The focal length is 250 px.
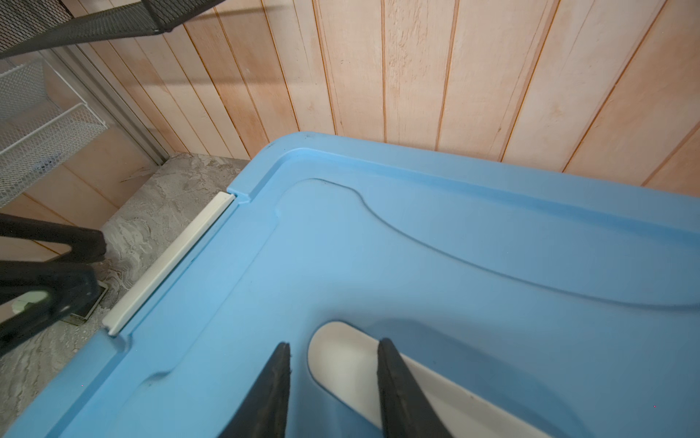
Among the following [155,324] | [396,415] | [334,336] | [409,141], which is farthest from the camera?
[409,141]

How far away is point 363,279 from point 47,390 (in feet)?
0.508

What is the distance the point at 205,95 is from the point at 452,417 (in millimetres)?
498

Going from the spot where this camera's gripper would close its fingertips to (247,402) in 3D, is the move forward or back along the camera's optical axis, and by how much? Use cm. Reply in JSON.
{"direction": "back", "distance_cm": 2.9}

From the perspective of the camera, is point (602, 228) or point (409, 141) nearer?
point (602, 228)

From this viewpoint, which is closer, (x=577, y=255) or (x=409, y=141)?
(x=577, y=255)

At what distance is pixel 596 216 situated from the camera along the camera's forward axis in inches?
4.25

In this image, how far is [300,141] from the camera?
183 millimetres

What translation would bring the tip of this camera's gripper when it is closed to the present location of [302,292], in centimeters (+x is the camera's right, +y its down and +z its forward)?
(-1.4, -1.5, 2.4)

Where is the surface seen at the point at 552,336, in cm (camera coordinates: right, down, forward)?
(7.9, 4.1, 8.8)

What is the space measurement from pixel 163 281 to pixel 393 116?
297 mm

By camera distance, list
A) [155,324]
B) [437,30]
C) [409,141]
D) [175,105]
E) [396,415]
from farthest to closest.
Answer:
1. [175,105]
2. [409,141]
3. [437,30]
4. [155,324]
5. [396,415]

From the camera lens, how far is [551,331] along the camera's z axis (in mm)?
89

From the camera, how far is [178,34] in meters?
0.353

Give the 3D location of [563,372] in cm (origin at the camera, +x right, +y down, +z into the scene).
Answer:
(7.8, 5.0, 8.2)

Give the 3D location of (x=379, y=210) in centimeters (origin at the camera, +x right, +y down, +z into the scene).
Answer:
(2.6, -0.3, 13.8)

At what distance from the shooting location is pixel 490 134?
0.948 feet

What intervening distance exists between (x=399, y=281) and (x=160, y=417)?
112 mm

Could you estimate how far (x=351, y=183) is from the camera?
0.155 m

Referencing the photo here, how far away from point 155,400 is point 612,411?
16.5 centimetres

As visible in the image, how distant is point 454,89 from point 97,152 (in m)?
0.683

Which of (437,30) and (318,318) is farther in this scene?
(437,30)

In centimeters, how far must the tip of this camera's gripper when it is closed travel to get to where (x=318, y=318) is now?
1.8

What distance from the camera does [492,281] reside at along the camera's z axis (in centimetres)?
10.4

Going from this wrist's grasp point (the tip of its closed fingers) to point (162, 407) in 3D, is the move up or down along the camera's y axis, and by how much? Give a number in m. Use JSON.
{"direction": "down", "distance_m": 0.024}

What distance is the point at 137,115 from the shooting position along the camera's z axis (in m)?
0.541

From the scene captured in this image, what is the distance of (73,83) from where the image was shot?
450mm
